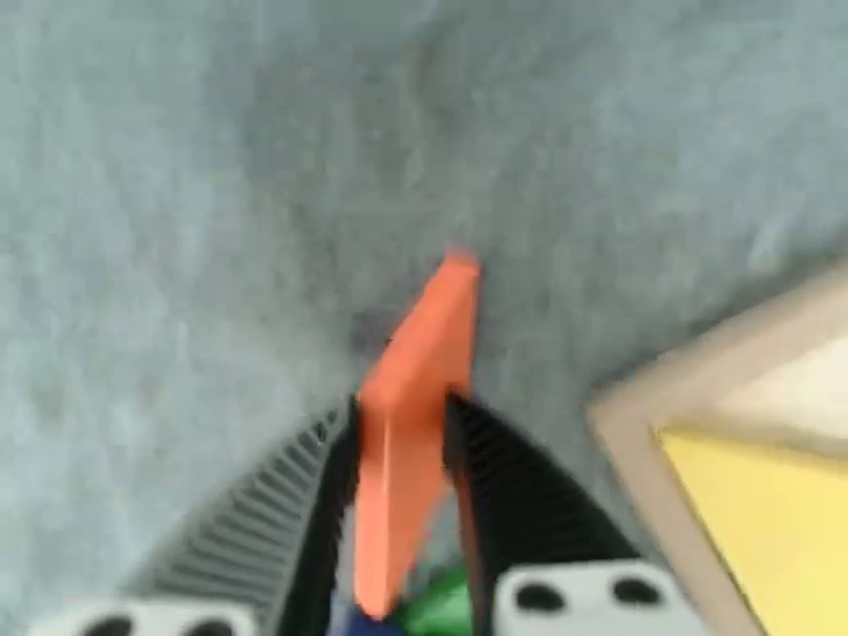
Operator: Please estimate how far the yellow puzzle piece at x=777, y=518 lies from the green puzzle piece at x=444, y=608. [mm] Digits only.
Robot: 75
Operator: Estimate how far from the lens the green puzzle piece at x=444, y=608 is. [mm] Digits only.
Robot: 137
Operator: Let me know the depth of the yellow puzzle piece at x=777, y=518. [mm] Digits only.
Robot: 129
